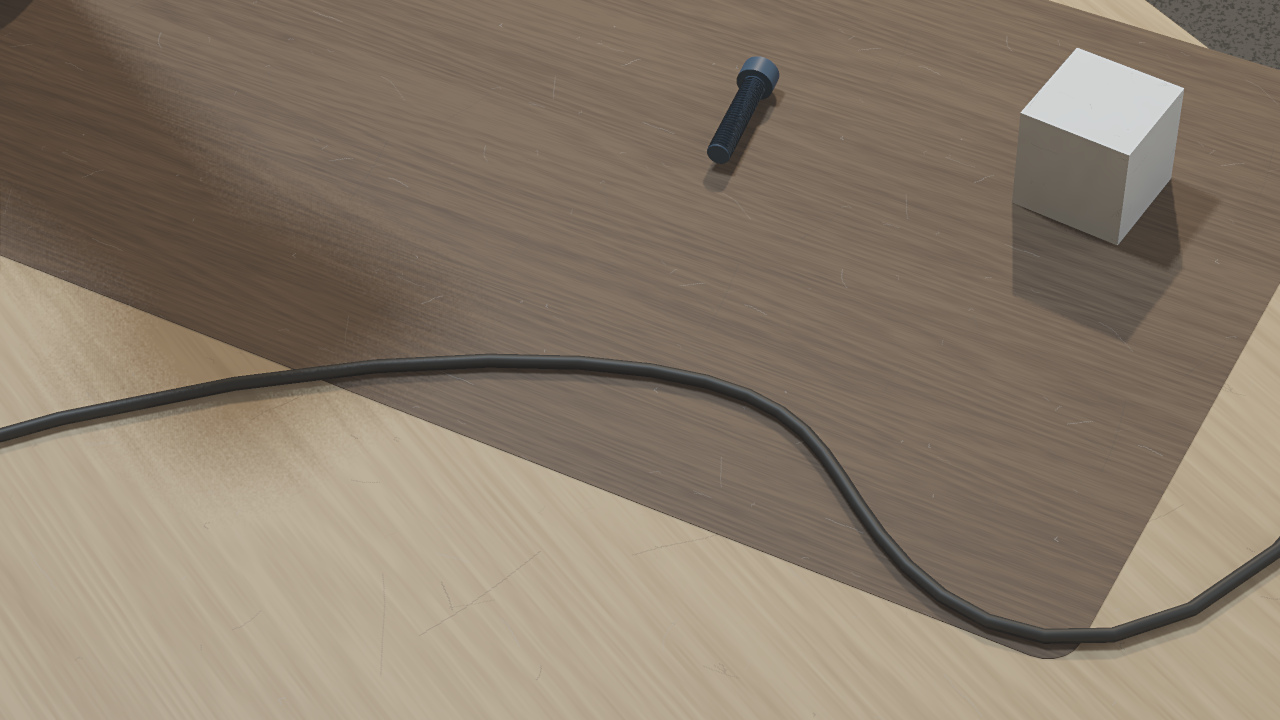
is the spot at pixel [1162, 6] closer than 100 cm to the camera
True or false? false
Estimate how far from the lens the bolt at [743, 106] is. 115.5 cm
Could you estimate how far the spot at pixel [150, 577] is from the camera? 100.4 cm
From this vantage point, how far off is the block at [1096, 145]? 108.6 cm
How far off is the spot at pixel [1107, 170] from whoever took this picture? 109.0 cm
